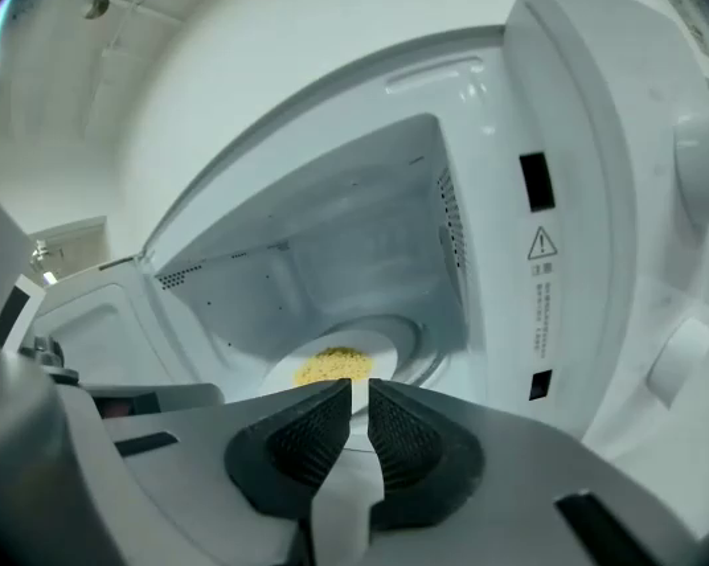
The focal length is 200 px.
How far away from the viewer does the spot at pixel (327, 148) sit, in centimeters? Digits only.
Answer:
7.3
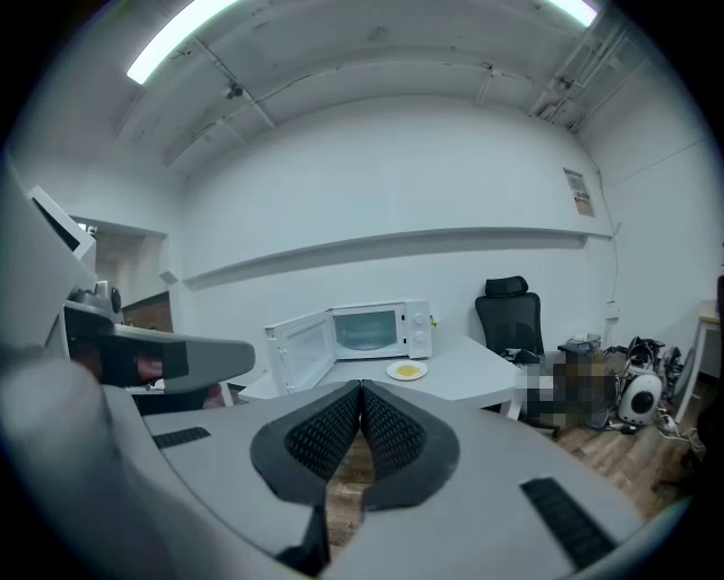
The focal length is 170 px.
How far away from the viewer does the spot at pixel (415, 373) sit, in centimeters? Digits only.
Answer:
56.4
